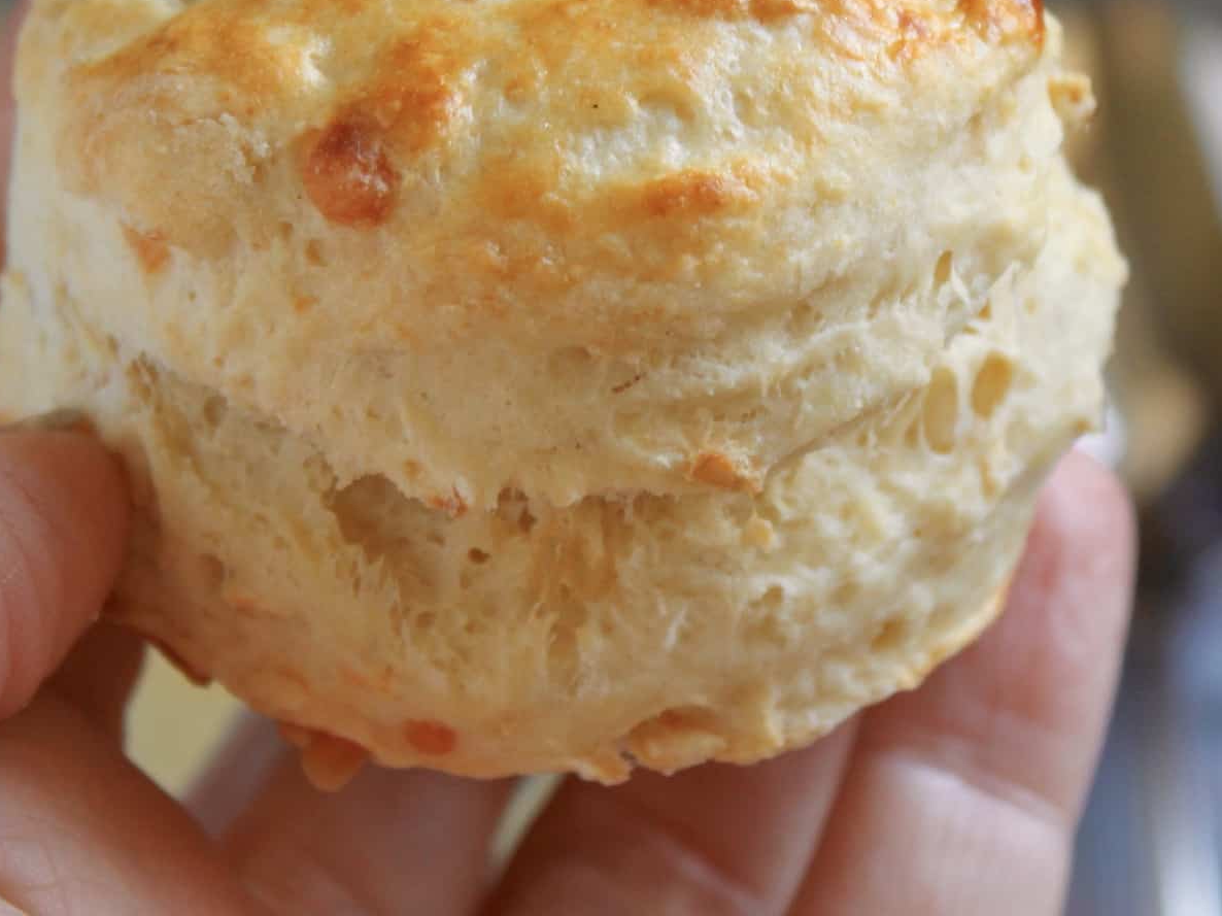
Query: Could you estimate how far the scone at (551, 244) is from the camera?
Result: about 6.1 in
